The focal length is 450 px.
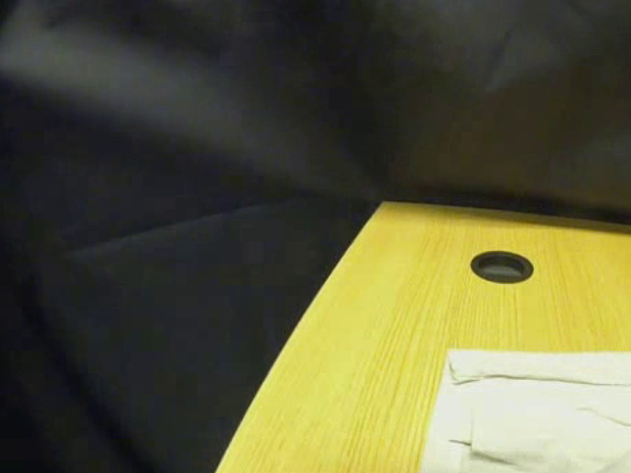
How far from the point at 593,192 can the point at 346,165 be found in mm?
258

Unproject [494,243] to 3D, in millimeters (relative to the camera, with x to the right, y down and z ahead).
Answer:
(170, 6, 395)

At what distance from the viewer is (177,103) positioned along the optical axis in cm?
40.3

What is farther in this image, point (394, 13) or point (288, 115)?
point (288, 115)

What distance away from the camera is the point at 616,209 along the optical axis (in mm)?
384

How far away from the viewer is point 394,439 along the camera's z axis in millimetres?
198

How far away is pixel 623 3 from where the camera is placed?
0.864ft

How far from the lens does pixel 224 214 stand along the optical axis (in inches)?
18.49

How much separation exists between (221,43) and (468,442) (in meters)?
0.41

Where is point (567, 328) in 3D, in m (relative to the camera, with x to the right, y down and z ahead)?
(0.171, 0.071, 0.259)

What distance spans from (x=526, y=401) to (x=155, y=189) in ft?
1.34

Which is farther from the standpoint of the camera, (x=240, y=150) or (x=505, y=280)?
(x=240, y=150)

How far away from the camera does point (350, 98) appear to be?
15.84 inches

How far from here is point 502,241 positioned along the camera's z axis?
0.40 m

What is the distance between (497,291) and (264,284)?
28.9 cm

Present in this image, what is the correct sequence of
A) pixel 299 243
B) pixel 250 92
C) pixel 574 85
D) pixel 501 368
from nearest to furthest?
1. pixel 501 368
2. pixel 574 85
3. pixel 250 92
4. pixel 299 243

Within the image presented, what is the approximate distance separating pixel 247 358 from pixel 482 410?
0.38m

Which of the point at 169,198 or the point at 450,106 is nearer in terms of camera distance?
the point at 450,106

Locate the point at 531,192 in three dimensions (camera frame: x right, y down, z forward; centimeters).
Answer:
(21.7, -5.7, 41.0)

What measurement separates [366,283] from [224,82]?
0.25 m

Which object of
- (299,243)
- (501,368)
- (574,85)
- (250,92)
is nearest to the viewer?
(501,368)

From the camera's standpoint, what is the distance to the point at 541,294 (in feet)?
1.00

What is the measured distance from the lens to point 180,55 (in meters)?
0.38
